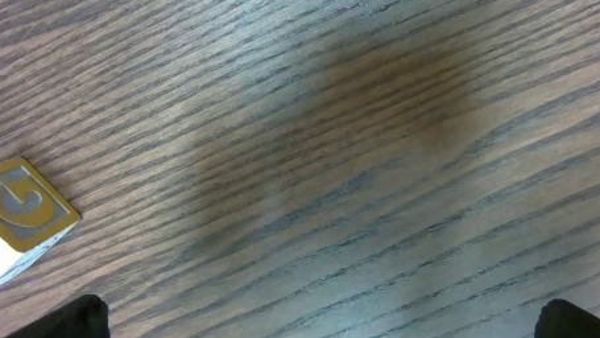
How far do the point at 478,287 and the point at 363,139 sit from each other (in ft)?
0.23

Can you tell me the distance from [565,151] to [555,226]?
0.03 meters

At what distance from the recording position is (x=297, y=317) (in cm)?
16.4

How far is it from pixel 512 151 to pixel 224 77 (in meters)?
0.10

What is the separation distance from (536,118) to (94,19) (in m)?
0.15

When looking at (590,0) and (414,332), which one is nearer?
(590,0)

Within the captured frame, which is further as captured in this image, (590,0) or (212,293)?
(212,293)

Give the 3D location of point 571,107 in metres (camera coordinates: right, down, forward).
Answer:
(0.089, -0.020, 0.133)

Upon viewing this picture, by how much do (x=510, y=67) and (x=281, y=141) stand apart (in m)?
0.08

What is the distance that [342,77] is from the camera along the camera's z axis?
14.1cm

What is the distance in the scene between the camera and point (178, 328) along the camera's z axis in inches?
6.72

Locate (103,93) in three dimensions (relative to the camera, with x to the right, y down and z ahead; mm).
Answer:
(-68, -26, 153)

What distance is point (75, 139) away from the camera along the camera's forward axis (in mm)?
159

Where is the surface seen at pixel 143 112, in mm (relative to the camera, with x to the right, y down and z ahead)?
(-54, -20, 153)

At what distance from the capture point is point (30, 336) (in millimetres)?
76

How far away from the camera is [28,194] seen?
0.507 ft

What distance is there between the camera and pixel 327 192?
15.1 centimetres

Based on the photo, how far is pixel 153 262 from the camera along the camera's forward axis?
16.7 centimetres

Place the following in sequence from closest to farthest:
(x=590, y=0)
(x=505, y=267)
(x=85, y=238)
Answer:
1. (x=590, y=0)
2. (x=505, y=267)
3. (x=85, y=238)

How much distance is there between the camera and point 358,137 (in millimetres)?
145

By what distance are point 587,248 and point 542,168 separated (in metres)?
0.03

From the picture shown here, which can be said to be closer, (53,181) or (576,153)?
(576,153)

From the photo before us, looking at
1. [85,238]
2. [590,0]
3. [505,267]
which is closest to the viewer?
[590,0]
